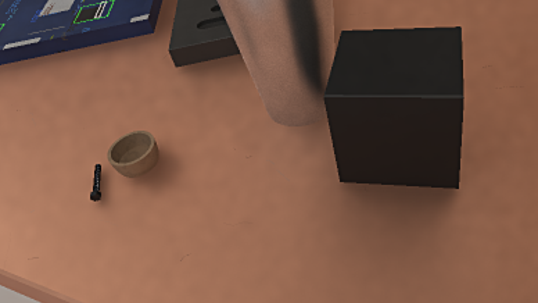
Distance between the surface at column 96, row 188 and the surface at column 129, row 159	2.8 cm
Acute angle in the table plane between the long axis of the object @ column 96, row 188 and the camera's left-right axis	78°
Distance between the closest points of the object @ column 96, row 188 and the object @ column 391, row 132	15.0 cm
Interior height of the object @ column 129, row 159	1.1 cm
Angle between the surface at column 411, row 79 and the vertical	90°
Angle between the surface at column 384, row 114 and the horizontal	90°
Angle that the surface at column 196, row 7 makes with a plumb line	90°
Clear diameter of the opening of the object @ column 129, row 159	2.7 cm
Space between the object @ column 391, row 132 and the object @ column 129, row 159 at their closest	12.3 cm
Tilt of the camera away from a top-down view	46°
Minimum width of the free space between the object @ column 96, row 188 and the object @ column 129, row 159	1.0 cm
